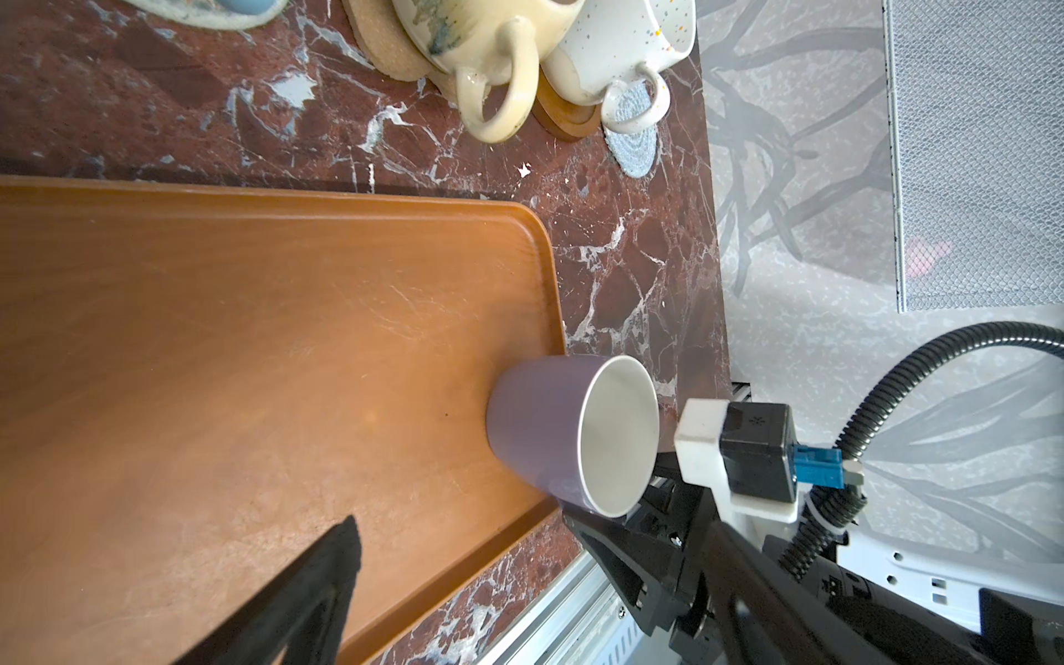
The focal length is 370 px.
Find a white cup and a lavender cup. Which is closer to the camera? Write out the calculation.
White cup: at (626, 40), depth ≈ 25.0 cm
Lavender cup: at (571, 407), depth ≈ 20.4 cm
Comparison: 20.4 < 25.0
Closer to the camera: lavender cup
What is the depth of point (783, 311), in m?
0.60
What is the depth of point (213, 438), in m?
0.16
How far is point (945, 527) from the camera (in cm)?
51.5
